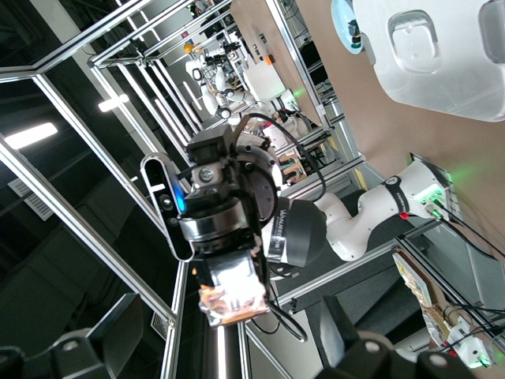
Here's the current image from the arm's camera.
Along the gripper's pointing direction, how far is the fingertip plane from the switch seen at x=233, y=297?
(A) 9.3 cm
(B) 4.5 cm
A
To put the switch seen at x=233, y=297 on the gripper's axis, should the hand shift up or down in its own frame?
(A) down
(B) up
A
